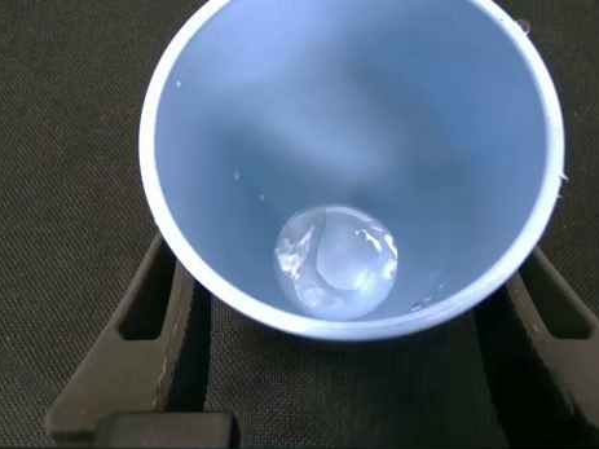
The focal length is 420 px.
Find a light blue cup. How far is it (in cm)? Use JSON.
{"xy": [370, 105], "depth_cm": 11.4}
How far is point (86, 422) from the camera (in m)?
0.067
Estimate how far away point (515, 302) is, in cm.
8.6
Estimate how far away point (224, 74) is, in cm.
9.4
